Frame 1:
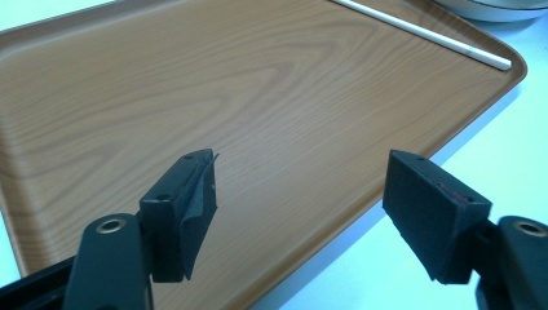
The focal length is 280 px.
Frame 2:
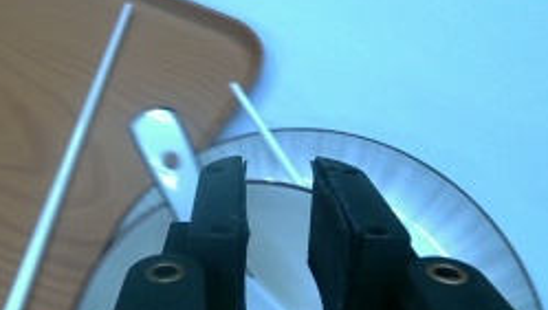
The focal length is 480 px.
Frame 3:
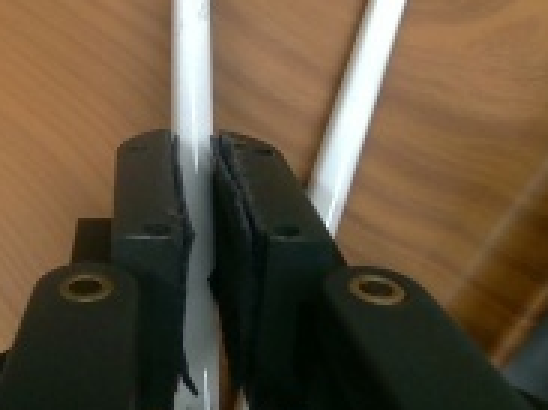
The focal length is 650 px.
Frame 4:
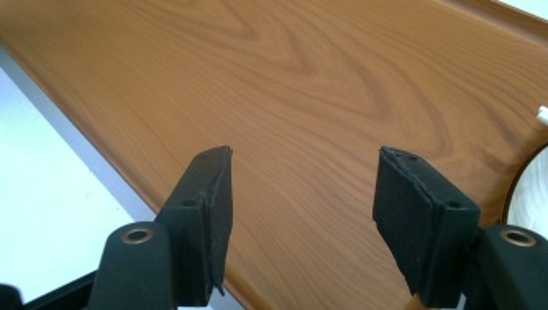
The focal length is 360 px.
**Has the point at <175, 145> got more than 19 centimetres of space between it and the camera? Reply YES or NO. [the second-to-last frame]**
NO

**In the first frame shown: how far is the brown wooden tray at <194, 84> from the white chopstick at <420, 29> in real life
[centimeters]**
It comes to 22.0 centimetres.

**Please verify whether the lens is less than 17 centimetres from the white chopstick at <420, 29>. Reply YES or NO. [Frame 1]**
NO

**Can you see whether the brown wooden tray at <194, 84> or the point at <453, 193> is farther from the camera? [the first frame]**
The farther one is the brown wooden tray at <194, 84>.

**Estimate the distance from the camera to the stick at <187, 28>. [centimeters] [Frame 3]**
The depth is 11.7 centimetres.

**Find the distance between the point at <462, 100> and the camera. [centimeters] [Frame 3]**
Roughly 13.1 centimetres from the viewpoint.

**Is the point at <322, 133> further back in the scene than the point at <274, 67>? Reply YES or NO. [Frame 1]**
NO

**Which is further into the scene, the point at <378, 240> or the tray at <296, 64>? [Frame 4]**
The tray at <296, 64> is further.

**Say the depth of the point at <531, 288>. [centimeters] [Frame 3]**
Somewhere near 12.1 centimetres.

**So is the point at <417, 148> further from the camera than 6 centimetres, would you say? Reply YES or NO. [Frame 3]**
YES

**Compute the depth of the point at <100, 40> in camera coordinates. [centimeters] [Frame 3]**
I'd estimate 12.0 centimetres.

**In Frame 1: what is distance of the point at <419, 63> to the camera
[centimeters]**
24.7 centimetres or so.

